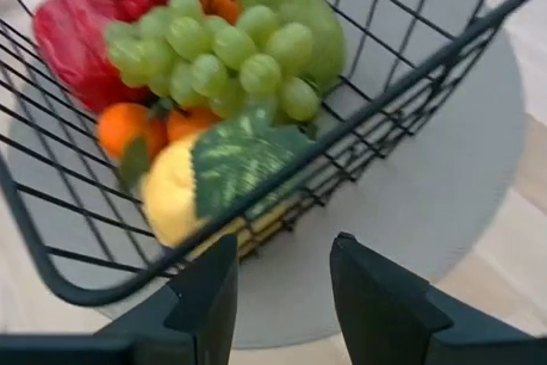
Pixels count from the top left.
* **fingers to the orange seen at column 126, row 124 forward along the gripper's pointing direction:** 5.3 in
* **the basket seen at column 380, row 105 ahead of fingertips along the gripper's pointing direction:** 0.9 in
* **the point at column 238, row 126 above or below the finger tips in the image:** above
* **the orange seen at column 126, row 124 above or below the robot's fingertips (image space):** above
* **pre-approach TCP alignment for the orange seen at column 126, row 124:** left by 3.4 in and up by 0.2 in
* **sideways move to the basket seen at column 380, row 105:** right by 1.1 in
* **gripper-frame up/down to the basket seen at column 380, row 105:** up by 1.4 in
